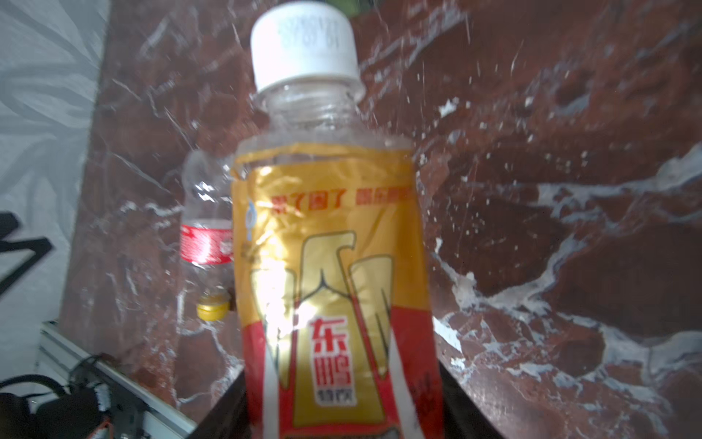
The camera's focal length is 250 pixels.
Numbering them 1 and 2 from the left in this photo, which gets number 1, the yellow cap at (210,313) or the yellow-and-red labelled bottle at (330,270)?

the yellow cap

Would nudging the yellow cap at (210,313) a little to the right in the camera's view make the gap between the yellow cap at (210,313) and the gripper larger or smaller?

smaller

Would the lens need a longer focus distance for the yellow cap at (210,313) than for the white cap at (303,44)?

yes

A robot reported the yellow cap at (210,313) as the less distant object compared with the white cap at (303,44). Was that report accurate?

no

